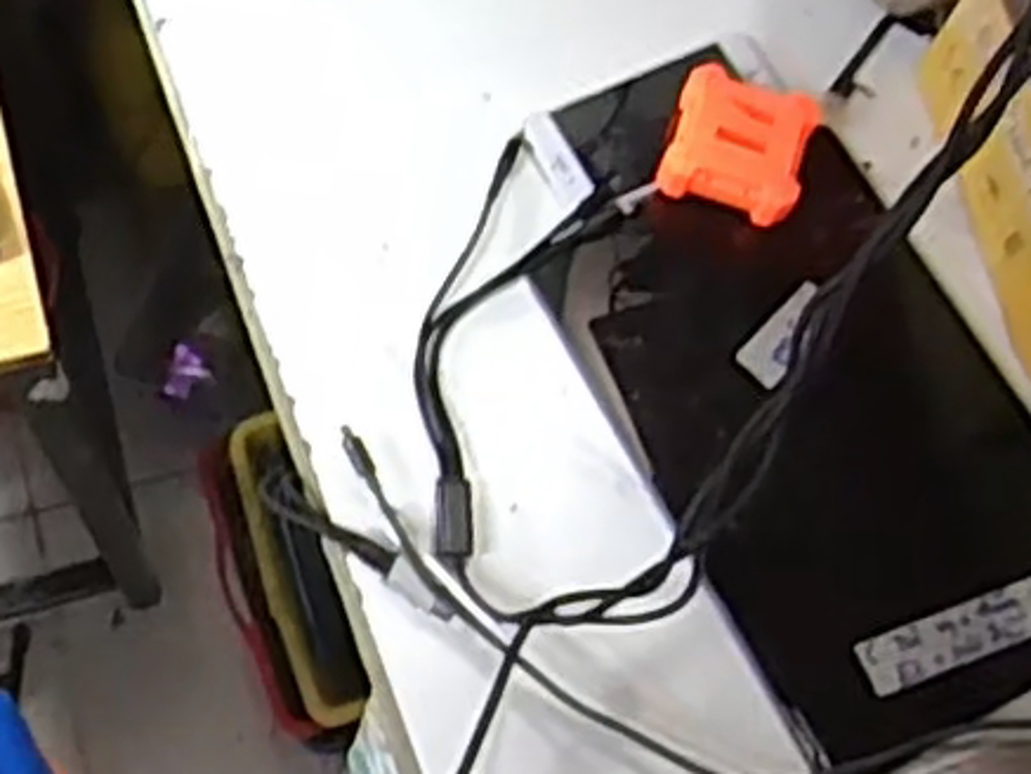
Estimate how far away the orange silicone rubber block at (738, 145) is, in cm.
70.2
